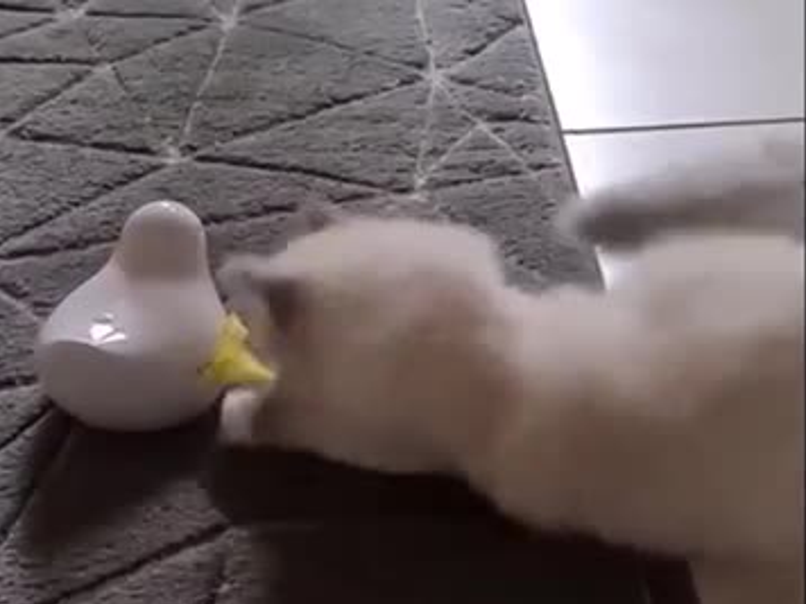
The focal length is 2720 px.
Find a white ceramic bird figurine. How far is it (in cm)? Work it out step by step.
Pixel: (146, 331)
Endpoints: (93, 426), (202, 227)
Span in pixels = sqrt((202 - 93)^2 + (426 - 227)^2) = 227 px
Physical span: about 9.0 cm
Depth = focal length * physical span / span in pixels = 2720 * 9.0 / 227 = 107.8 cm
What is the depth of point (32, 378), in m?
1.116
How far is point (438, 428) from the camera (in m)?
1.044
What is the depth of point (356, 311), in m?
1.040
